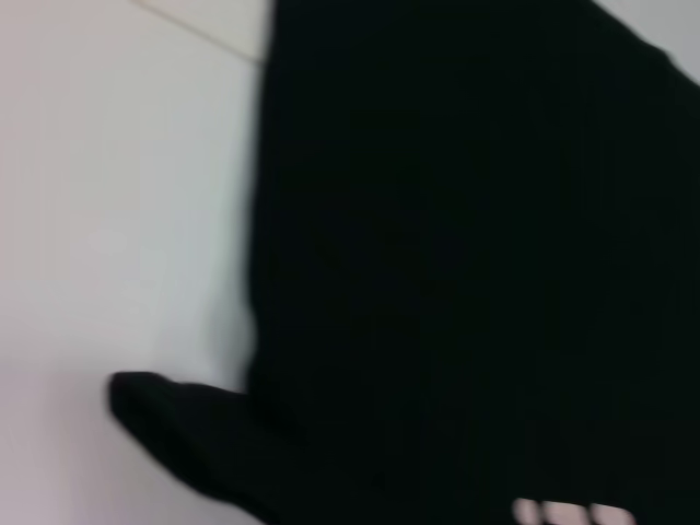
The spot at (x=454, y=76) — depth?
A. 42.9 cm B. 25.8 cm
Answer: A
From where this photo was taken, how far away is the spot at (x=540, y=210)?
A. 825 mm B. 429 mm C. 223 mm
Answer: B
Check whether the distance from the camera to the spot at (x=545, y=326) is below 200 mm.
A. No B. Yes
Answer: A
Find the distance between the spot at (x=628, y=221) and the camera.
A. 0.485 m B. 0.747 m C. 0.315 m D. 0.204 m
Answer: A
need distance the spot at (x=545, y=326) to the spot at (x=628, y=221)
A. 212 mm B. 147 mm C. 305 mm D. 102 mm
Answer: B
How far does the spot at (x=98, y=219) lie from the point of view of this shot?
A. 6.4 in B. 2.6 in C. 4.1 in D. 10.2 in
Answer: D
